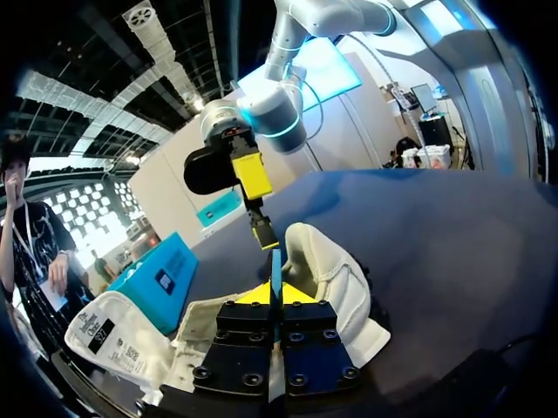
Operator: Does the gap between the lens and point 354,114 exceed 300cm? Reply YES or NO.
Robot: NO
Operator: What is the depth separation between point 375,91 and point 137,127, the farther of the two? [centimeters] A rough figure will do. Digits only.
Robot: 197
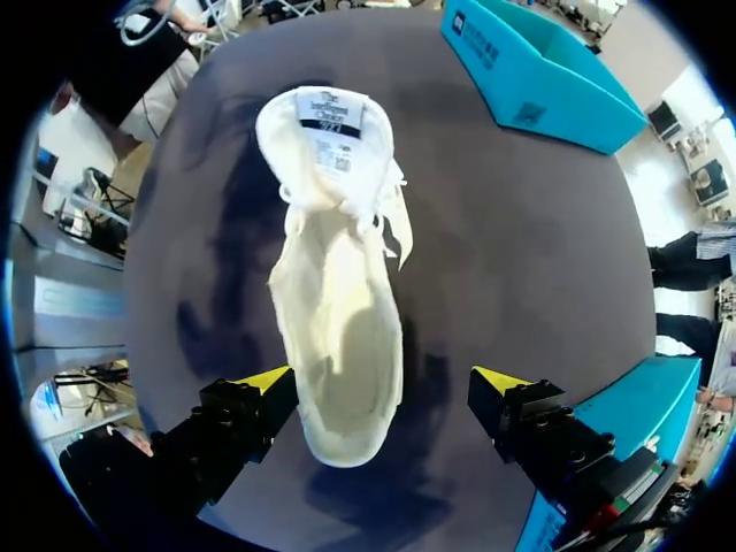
Operator: Does the gap between the lens and point 380,466 exceed 43cm? Reply YES or NO.
Robot: NO
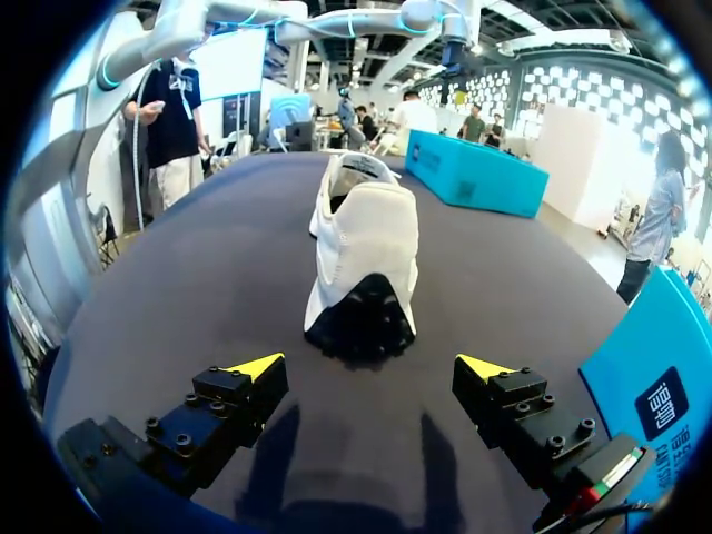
Operator: Does the gap between the lens and the shoe at 364,254 exceed 20cm? Reply YES or NO.
Robot: NO
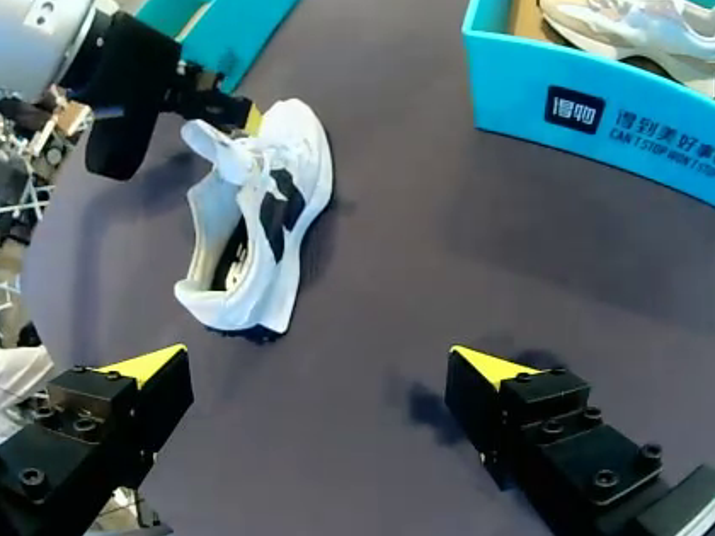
Operator: Does the gap between the lens and point 514,266 exceed 45cm? Reply YES or NO.
Robot: NO
